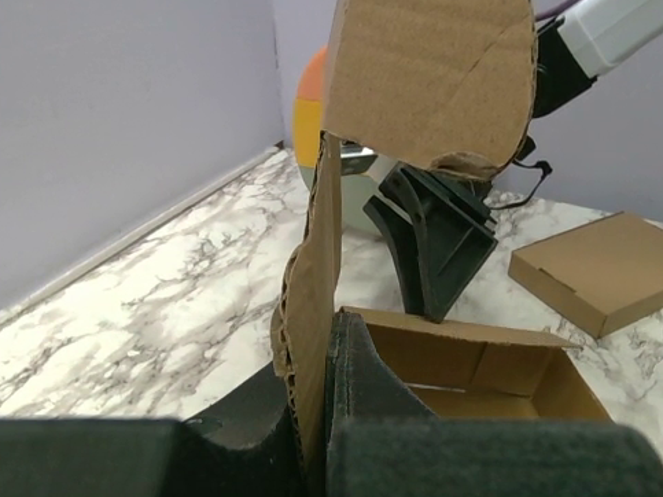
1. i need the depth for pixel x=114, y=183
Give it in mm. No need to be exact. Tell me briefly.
The range from the camera to pixel x=114, y=183 is 689 mm.
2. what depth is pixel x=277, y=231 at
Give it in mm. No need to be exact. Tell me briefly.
Pixel x=277, y=231 appears at a camera distance of 709 mm.
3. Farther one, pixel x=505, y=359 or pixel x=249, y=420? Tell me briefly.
Between pixel x=505, y=359 and pixel x=249, y=420, the greater distance from the camera belongs to pixel x=505, y=359.
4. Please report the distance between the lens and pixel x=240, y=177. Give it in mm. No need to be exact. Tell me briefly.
Relative to the camera, pixel x=240, y=177 sits at a depth of 857 mm.
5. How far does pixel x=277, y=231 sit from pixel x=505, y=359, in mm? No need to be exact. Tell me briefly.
The Euclidean distance from pixel x=505, y=359 to pixel x=277, y=231 measures 370 mm.
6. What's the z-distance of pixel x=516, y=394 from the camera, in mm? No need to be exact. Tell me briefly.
From the viewpoint of this photo, pixel x=516, y=394 is 445 mm away.
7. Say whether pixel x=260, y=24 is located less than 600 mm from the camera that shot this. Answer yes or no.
no
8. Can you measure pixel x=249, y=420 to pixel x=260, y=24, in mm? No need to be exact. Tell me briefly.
The distance from pixel x=249, y=420 to pixel x=260, y=24 is 888 mm.
